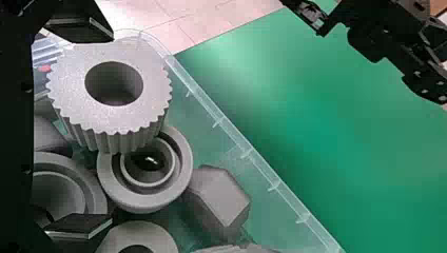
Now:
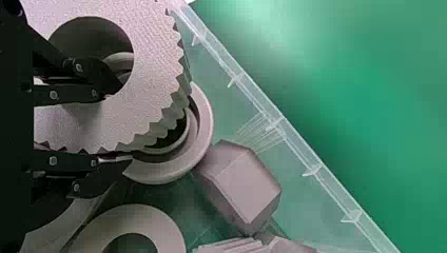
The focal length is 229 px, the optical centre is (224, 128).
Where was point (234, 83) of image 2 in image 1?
[218, 124]
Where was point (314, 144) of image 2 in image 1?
[277, 169]
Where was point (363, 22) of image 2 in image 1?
[310, 71]
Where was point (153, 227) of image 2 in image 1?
[153, 239]
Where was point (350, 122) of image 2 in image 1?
[304, 150]
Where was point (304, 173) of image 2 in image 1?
[269, 188]
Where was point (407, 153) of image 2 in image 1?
[349, 174]
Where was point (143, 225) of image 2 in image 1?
[145, 237]
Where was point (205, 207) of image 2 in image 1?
[190, 224]
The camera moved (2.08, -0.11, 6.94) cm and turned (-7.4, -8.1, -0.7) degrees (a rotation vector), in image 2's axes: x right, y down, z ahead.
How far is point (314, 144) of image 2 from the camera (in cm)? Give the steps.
Match in image 1: (277, 169)
Lens distortion: small
Without the rotation = (277, 169) rotated by (7.4, 8.1, 0.7) degrees = (311, 141)
Parallax in x = 311 - 314 = -3 px, too small to triangulate
Depth ≈ 36.1 cm
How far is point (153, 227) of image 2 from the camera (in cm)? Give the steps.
Match in image 1: (153, 239)
Lens distortion: small
Without the rotation = (153, 239) rotated by (7.4, 8.1, 0.7) degrees = (189, 201)
Parallax in x = 189 - 153 = 36 px
Pixels from centre = 189 - 224 = -35 px
Depth = (focal length * move right - pixels from centre * move ahead) / parallax = (229 * 2.08 - (-35) * 6.94) / 36 = (476.32 - (-242.9)) / 36 = 719.22 / 36 = 20.0 cm
